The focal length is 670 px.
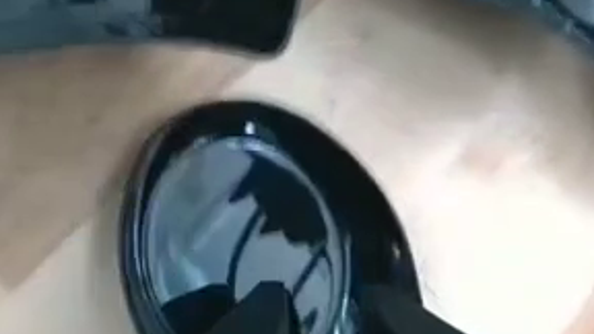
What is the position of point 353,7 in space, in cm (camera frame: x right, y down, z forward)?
(1.1, -3.3, 13.9)

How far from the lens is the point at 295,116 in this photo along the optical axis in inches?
4.91

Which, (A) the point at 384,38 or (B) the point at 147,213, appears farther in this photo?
(A) the point at 384,38

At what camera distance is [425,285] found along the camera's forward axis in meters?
0.134

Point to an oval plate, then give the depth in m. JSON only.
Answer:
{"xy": [244, 236], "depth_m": 0.116}

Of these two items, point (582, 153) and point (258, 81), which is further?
point (582, 153)

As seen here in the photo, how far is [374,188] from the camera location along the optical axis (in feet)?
0.418

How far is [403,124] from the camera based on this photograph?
13.9cm

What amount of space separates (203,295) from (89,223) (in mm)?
23

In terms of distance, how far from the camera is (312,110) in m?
0.131

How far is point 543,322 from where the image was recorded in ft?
0.471

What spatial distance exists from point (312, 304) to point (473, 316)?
0.039 m

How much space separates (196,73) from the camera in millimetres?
123

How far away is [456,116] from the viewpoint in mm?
144

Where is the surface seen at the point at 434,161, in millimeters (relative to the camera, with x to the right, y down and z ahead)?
(28, -1, 140)

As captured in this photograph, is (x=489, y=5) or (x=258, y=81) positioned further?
(x=489, y=5)

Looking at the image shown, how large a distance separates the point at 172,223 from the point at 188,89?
26 mm
